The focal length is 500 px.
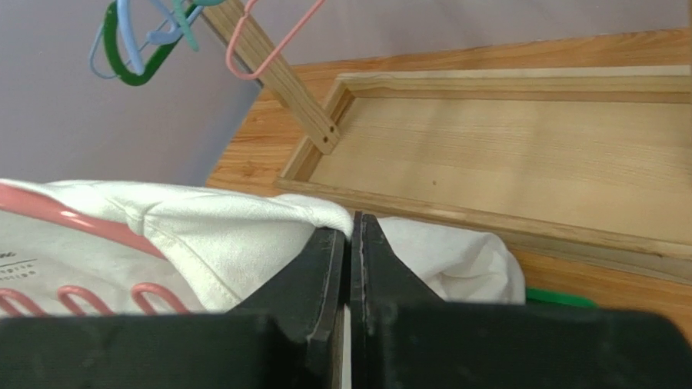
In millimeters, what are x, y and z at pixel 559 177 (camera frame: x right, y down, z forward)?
(255, -20, 590)

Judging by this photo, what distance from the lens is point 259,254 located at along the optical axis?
158 millimetres

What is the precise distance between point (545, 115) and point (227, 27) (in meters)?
0.436

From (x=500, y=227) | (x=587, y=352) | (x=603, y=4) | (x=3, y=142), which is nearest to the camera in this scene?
(x=587, y=352)

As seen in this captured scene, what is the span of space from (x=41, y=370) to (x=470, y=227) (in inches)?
22.53

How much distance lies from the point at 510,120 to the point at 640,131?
0.160 m

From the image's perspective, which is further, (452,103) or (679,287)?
(452,103)

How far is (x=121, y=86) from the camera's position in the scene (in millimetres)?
875

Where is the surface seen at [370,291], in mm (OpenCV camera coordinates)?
(4, 17, 88)

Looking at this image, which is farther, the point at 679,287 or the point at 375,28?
the point at 375,28

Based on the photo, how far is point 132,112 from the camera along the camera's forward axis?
89.8 cm

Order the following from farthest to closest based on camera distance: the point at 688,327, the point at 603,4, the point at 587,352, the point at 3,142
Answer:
the point at 3,142, the point at 603,4, the point at 688,327, the point at 587,352

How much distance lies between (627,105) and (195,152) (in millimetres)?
768

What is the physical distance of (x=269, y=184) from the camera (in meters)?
0.864

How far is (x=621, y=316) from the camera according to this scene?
0.113 ft

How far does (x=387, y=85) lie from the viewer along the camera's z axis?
0.805 m

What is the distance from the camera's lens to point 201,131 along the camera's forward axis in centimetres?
101.1

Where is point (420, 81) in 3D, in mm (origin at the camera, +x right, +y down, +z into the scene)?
(117, -176, 761)

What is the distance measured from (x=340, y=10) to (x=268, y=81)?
242 mm

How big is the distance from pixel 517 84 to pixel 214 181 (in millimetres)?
577

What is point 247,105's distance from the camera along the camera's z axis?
1.101m

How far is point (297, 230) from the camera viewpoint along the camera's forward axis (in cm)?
15.4

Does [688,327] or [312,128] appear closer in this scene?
[688,327]
